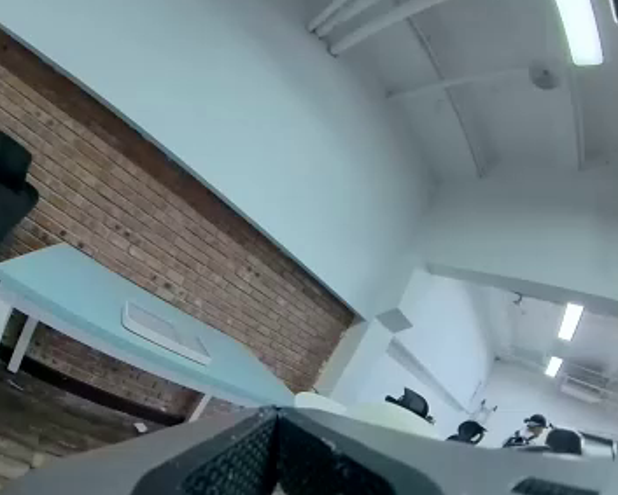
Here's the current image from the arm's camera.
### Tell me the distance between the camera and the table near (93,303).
64 cm

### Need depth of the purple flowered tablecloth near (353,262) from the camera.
I can't see the purple flowered tablecloth here.

